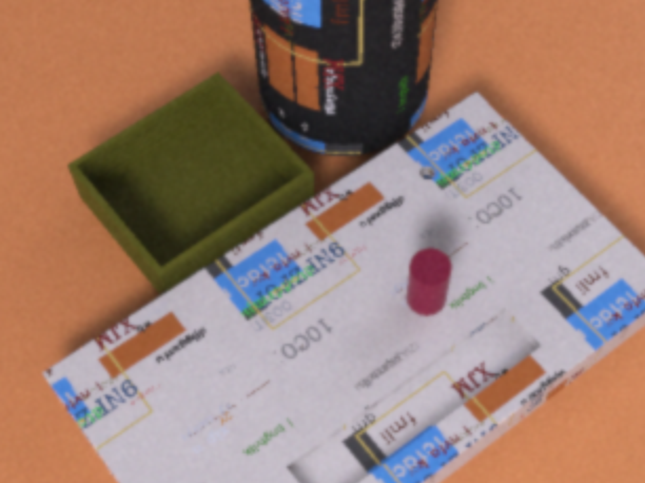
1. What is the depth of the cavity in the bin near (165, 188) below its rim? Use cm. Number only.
2.2
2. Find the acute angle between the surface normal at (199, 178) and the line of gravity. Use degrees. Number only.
0
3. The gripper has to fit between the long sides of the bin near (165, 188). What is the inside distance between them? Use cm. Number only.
6.0
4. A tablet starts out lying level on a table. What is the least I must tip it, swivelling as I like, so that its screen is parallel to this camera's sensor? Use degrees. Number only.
30
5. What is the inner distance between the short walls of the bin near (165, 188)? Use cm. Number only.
6.9
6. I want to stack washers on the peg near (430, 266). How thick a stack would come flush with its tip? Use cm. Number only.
2.5
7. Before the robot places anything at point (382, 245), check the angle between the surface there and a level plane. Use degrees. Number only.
0
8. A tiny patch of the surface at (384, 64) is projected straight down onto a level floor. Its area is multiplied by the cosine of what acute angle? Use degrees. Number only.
90
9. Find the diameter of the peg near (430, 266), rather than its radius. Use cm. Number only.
1.5
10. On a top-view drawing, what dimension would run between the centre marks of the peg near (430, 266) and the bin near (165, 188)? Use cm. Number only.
10.8
